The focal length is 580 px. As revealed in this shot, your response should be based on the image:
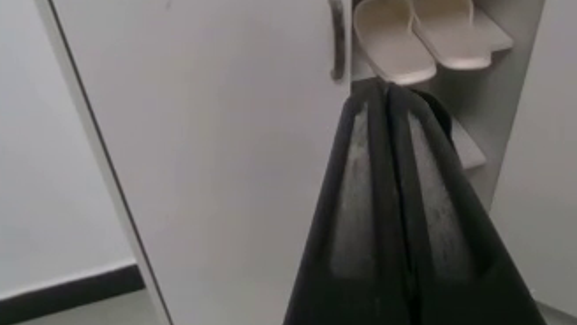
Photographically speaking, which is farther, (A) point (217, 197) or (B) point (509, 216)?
(B) point (509, 216)

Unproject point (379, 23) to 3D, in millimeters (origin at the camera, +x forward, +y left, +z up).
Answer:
(712, -115, 175)

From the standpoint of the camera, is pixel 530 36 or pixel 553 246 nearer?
pixel 530 36

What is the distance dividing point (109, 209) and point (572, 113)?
73.5cm

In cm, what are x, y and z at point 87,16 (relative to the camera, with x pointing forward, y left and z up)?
(45.9, 15.6, 11.4)

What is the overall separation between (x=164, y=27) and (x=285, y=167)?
0.726ft

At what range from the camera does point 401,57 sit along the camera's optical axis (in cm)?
67.3

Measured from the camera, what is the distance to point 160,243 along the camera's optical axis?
25.89 inches

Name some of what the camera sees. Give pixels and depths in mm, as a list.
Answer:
- white slippers (431, 32): 702 mm

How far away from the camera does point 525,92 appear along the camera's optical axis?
0.682m

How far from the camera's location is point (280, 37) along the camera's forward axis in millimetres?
524

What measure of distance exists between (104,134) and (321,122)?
0.213 metres

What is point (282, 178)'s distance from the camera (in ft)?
2.137

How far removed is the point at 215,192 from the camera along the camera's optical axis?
0.633 metres

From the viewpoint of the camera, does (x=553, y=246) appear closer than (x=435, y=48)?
No

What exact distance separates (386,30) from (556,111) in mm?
233

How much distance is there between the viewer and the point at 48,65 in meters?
0.795

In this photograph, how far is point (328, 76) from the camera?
0.569 meters
